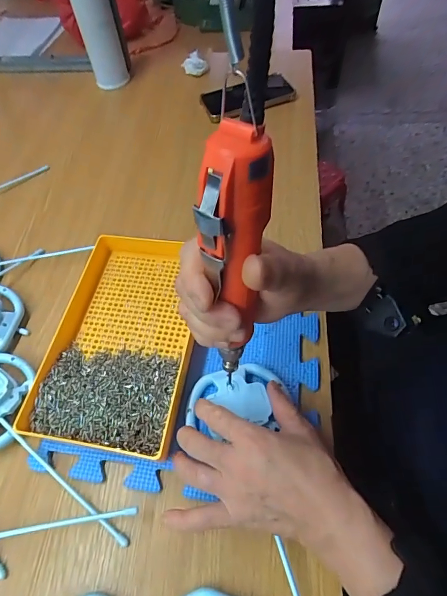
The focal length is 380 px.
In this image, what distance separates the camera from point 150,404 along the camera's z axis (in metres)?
0.36

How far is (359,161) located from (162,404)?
1.85 metres

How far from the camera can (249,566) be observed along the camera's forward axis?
1.059ft

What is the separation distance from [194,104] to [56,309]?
552 mm

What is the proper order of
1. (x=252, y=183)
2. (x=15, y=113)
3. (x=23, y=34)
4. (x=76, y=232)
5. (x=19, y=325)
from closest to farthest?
(x=252, y=183)
(x=19, y=325)
(x=76, y=232)
(x=15, y=113)
(x=23, y=34)

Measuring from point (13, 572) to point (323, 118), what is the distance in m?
1.86

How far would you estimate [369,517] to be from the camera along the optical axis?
273mm

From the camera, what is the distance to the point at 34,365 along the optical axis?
425 millimetres

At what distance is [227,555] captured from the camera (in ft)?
1.07

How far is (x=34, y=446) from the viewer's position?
1.207 feet

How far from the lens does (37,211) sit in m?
0.61

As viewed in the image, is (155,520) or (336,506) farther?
(155,520)

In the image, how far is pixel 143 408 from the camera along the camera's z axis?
1.177ft

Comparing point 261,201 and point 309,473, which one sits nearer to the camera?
point 261,201

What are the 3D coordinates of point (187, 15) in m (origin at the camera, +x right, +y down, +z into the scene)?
(-0.102, -0.787, 1.019)

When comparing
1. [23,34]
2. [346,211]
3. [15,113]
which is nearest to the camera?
[15,113]

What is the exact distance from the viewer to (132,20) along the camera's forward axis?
0.96 metres

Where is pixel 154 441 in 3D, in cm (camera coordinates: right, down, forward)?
(-6.5, 13.4, 35.6)

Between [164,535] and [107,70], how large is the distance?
0.81 metres

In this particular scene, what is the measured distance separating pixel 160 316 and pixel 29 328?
168 mm

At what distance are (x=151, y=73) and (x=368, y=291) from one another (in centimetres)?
73.3

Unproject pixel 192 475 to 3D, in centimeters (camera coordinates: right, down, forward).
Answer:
(-2.6, 14.6, 31.3)

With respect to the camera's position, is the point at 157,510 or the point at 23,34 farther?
the point at 23,34
